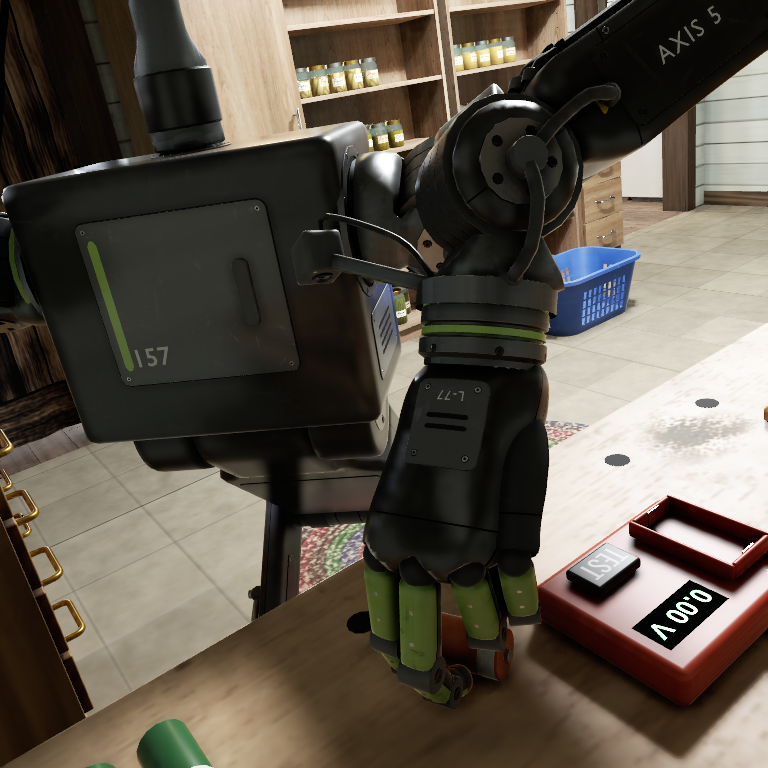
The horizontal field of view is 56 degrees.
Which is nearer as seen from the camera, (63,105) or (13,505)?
(13,505)

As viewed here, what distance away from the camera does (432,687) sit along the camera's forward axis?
311mm

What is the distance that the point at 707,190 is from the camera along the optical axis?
5175mm

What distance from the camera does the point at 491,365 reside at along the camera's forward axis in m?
0.314

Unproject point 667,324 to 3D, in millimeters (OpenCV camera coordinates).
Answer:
(1251, -262, 3188)

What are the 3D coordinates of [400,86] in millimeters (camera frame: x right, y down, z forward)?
(79, -1429, 3473)

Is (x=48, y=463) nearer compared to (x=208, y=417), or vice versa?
(x=208, y=417)

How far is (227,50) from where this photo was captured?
2548 millimetres

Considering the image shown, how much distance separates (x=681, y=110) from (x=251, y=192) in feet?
1.062

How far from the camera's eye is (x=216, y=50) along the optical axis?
2.525m

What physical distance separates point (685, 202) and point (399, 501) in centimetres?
539.4

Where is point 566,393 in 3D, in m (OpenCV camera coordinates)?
(0.684, 0.036, 2.709)

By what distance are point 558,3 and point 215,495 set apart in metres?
2.976

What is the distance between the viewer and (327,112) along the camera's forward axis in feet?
10.743

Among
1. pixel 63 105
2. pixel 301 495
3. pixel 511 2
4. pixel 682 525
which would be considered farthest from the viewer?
pixel 511 2

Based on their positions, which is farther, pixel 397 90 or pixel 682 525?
pixel 397 90

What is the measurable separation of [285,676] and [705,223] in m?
4.979

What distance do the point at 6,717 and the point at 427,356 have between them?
2.868 ft

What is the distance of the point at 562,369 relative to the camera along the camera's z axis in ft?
9.579

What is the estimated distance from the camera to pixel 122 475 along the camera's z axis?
2.672 m

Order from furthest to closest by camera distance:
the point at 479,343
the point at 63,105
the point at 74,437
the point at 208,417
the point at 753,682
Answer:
the point at 74,437 → the point at 63,105 → the point at 208,417 → the point at 753,682 → the point at 479,343

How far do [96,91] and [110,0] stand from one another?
338 mm

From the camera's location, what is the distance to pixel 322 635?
1.389 feet
